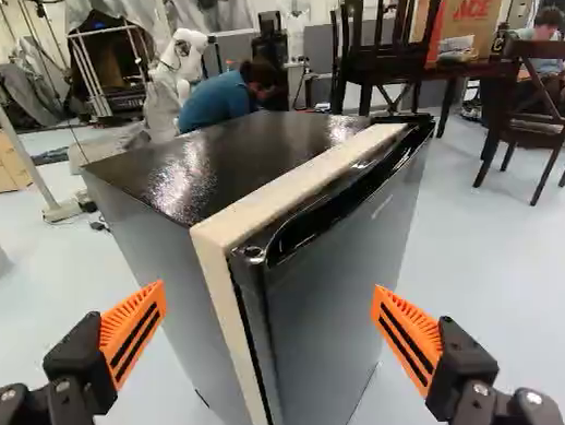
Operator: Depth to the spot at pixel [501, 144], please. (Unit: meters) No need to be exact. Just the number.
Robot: 2.46
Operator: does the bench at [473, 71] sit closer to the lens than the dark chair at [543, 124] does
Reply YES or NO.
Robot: NO
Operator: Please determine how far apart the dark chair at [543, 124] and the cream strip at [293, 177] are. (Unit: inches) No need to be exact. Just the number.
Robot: 82
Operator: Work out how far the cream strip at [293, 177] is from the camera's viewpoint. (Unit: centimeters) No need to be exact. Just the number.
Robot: 31
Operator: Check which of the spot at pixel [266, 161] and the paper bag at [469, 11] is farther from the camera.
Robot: paper bag at [469, 11]
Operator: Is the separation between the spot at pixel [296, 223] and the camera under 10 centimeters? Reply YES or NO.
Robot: NO
